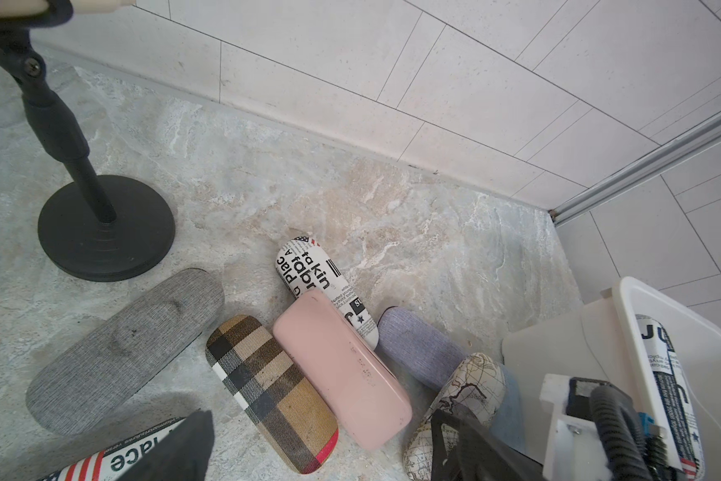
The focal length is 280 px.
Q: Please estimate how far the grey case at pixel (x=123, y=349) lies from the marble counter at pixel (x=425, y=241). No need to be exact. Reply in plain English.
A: I get 0.41 m.
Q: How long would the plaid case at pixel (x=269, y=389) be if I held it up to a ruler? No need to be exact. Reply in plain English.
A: Looks like 0.16 m.
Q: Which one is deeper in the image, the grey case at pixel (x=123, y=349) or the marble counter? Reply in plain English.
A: I'd go with the marble counter.
